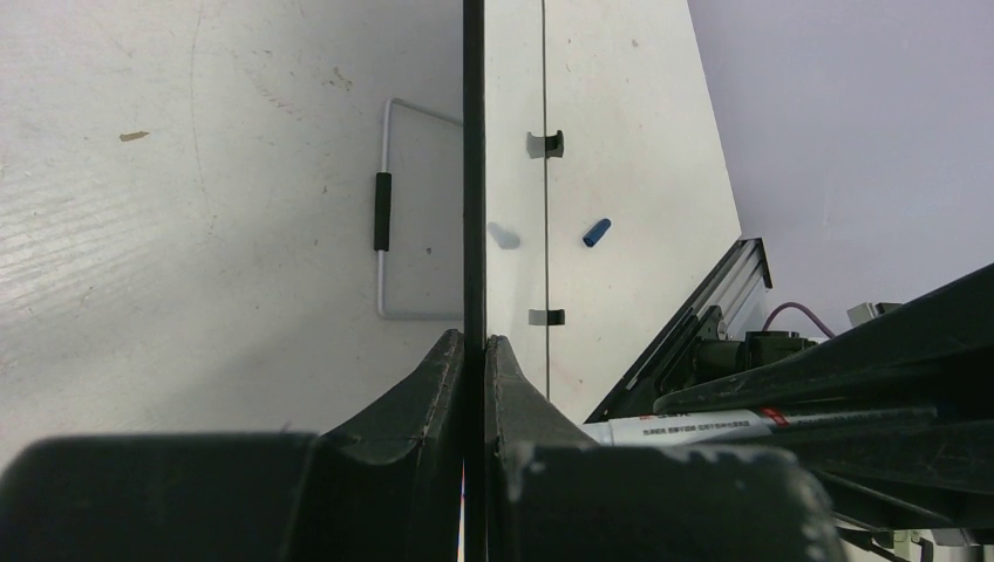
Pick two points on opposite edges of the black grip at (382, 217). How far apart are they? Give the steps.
Real size ≈ 5.3 cm
Edge pixels: (382, 172), (382, 249)
Apparent size = 249 - 172 = 77 px
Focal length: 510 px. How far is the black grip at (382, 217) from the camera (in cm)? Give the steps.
Distance from the camera = focal length × real size / apparent size = 510 × 5.3 / 77 = 35.1 cm
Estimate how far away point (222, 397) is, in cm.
27.0
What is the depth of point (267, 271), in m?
0.290
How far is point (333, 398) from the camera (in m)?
0.313
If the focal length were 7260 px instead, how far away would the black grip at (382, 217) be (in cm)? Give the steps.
Distance from the camera = focal length × real size / apparent size = 7260 × 5.3 / 77 = 499.7 cm
